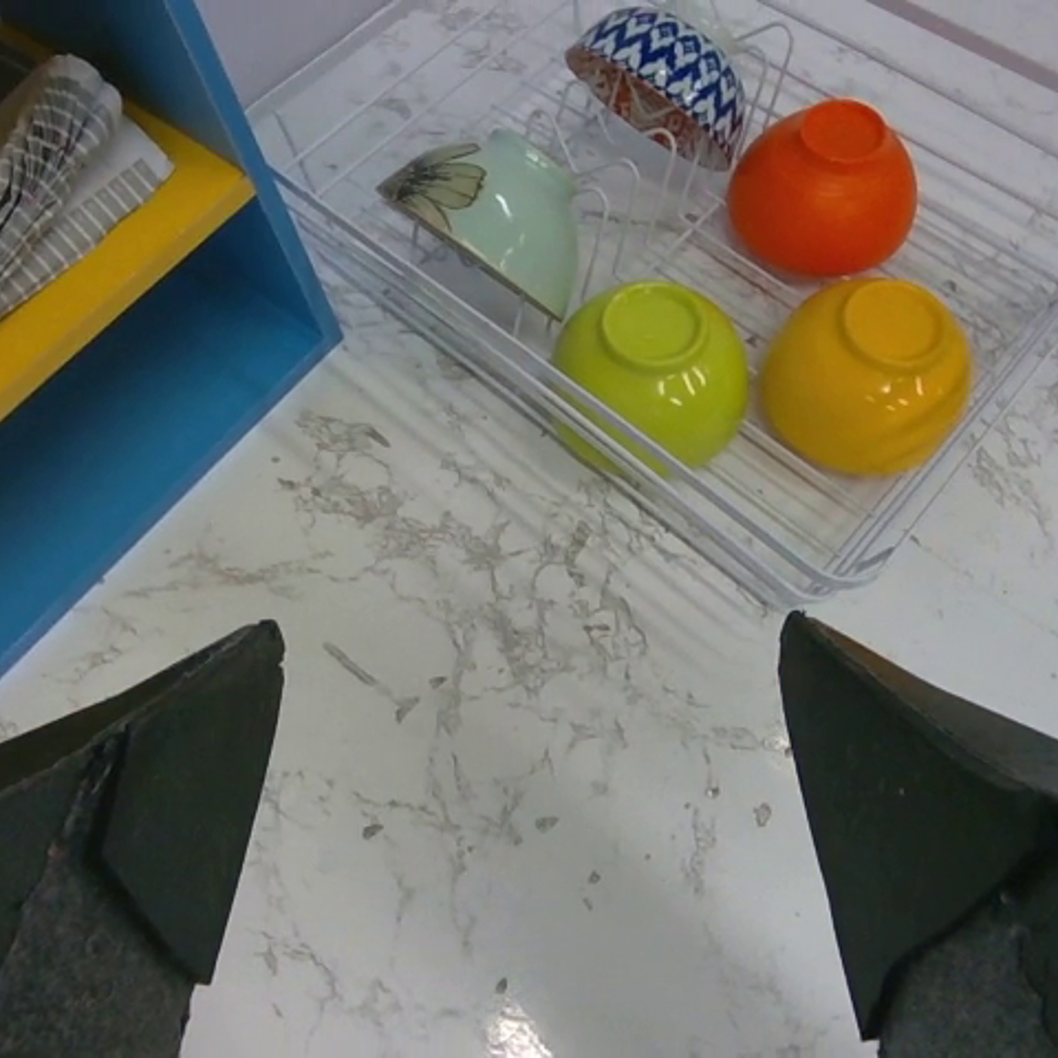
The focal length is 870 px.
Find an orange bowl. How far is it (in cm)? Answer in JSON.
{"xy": [825, 186], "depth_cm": 47.4}
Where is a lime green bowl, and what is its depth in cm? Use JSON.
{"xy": [653, 351], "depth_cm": 42.3}
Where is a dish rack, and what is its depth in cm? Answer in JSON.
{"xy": [1045, 175], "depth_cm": 55.7}
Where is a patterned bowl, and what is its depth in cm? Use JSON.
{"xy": [644, 60], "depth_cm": 45.3}
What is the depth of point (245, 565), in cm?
48.3
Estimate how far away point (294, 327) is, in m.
0.531
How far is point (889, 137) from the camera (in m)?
0.475
